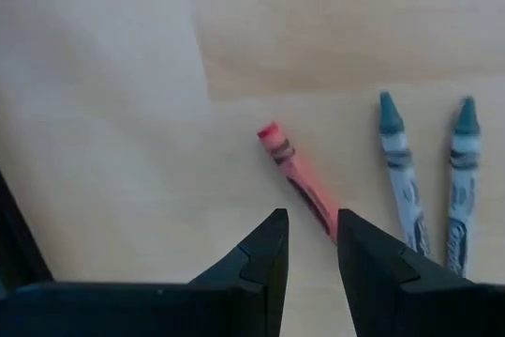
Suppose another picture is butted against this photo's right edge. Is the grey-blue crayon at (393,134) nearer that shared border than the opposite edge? yes
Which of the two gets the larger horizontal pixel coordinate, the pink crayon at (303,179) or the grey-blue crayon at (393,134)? the grey-blue crayon
